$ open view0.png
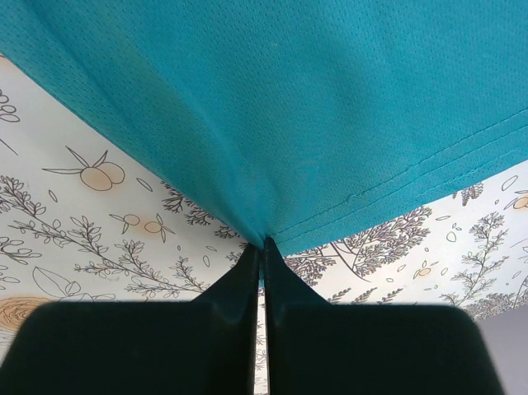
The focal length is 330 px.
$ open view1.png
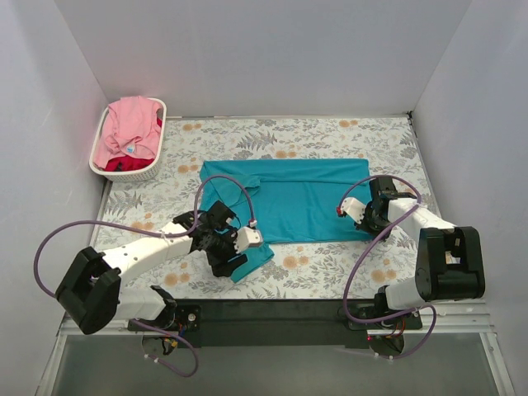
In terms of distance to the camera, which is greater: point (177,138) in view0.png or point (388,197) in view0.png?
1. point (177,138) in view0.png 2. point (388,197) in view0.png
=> 2. point (388,197) in view0.png
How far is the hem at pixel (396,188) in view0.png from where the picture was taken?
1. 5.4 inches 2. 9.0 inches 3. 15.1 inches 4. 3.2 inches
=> 1. 5.4 inches
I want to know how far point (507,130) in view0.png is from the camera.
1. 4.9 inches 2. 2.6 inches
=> 1. 4.9 inches
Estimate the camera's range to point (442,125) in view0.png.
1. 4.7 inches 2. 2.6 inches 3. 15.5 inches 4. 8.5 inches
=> 1. 4.7 inches
